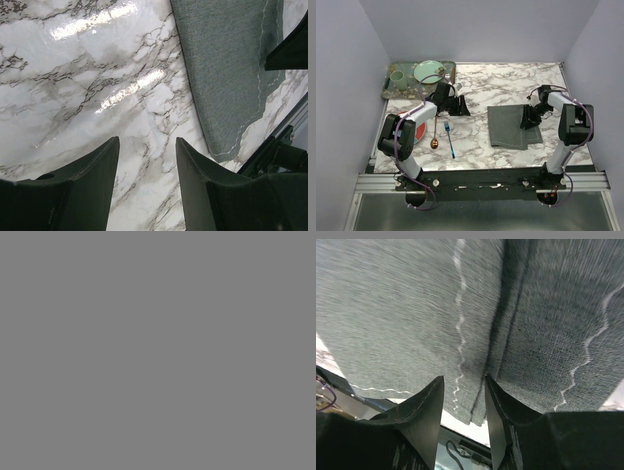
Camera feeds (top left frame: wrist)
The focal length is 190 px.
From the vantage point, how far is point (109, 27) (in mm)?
182

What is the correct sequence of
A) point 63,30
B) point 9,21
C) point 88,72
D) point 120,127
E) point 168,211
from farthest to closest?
point 168,211, point 120,127, point 88,72, point 63,30, point 9,21

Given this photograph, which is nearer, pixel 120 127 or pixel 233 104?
pixel 120 127

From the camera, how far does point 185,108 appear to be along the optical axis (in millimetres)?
271

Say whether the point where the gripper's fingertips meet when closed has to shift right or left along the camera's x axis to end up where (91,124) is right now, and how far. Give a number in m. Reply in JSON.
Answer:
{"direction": "left", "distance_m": 0.060}

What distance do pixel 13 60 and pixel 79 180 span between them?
13.0 cm

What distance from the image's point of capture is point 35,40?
0.150 m

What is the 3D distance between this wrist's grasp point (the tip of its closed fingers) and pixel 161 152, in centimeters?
11.9

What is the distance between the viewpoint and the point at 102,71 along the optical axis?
7.41 inches

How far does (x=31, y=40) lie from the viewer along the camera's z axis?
0.148 meters

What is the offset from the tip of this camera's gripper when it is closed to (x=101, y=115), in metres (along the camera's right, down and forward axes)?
(-0.050, -0.021, 0.049)

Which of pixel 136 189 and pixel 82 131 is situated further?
pixel 136 189

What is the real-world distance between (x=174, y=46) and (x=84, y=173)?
199 millimetres

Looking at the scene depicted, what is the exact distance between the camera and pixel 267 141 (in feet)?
1.561

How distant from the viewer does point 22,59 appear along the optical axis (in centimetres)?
14.8

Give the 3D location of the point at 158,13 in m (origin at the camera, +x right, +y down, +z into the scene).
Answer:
(0.004, -0.117, 0.210)

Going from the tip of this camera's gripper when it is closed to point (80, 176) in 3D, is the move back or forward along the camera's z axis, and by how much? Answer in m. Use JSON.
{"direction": "back", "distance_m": 0.076}

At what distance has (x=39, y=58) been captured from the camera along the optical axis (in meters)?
0.154

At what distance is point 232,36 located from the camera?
0.943ft

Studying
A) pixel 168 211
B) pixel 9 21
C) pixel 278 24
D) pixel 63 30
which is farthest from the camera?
pixel 278 24

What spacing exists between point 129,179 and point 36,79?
0.154 metres

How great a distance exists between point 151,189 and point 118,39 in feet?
0.658

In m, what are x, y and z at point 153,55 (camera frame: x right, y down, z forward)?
(-0.002, -0.073, 0.218)

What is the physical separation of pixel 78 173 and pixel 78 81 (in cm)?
12.1

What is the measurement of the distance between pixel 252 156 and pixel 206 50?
315mm

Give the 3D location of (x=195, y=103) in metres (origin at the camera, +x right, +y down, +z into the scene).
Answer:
(0.058, -0.021, 0.276)

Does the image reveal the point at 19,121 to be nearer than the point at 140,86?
Yes
